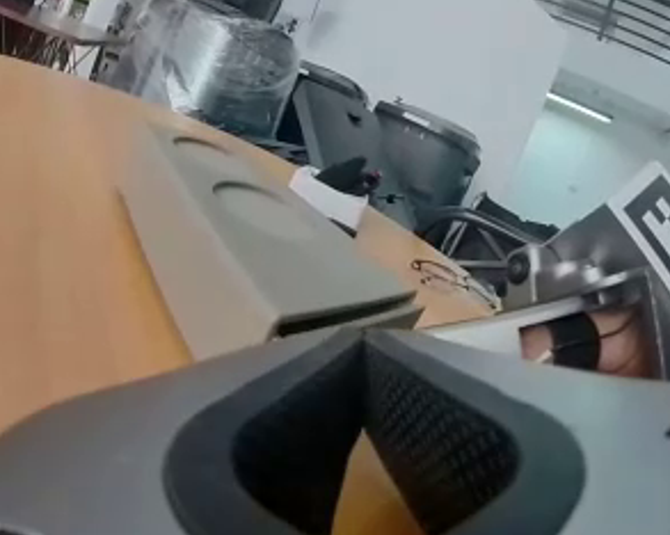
1. From where this photo was taken, how far away is the surface at x=51, y=138 (centimetres)? Format: JSON
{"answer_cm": 36.2}
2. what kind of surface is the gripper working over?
a light wood-coloured tabletop
3. What depth does the camera see the box at x=238, y=245 at (centimetres)? Format: JSON
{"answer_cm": 21.2}
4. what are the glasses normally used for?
helping someone see better
5. What's the distance from my viewpoint to the surface at x=147, y=94 (centimetres)? Format: JSON
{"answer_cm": 131.2}
6. Of the two, the surface at x=316, y=42 and the surface at x=110, y=40, which is closest to the camera? Format: JSON
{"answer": "surface at x=110, y=40"}
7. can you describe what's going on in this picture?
a gripper with dark textured pads is pointed at a tabletop, with a pale grey box-like object with two round recesses just in front of it. a pair of glasses and a white item with something black on it sit further along the table. behind that there are grey bins, something wrapped in clear plastic and a white wall, all tilted because of the camera angle.
